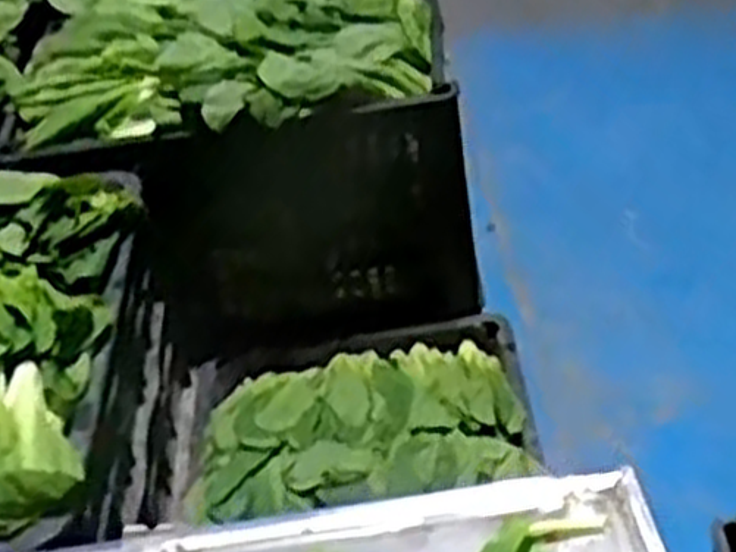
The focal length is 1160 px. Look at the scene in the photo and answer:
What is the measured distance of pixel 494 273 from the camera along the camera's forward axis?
1930 millimetres

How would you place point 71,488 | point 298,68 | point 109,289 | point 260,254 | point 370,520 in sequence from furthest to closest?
point 260,254
point 298,68
point 109,289
point 71,488
point 370,520

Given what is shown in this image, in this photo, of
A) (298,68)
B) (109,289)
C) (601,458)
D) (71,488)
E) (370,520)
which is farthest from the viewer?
(601,458)

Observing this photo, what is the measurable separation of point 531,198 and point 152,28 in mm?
906

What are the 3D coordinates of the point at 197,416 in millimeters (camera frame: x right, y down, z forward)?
(-175, 144, 1213)

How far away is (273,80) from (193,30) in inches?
5.36

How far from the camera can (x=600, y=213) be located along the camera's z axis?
6.527 feet

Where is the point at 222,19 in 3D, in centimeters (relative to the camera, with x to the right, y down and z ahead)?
(-15.1, -26.6, 120.5)

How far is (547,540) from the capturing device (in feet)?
1.828

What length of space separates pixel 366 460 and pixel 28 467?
0.379 m

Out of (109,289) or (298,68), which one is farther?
(298,68)

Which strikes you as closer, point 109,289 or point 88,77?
point 109,289

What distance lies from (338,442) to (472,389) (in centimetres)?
14.8

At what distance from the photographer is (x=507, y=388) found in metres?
1.174

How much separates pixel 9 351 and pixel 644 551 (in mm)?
523

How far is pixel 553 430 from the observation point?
1522 mm

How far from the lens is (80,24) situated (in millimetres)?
1270

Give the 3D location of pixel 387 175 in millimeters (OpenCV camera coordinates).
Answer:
(20, -103, 1179)

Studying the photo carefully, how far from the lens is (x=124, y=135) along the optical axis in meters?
1.139

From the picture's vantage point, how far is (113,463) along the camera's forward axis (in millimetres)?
936

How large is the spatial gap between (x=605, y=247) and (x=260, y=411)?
97.8cm

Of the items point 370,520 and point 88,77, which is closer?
point 370,520

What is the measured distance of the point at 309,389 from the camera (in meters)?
1.186
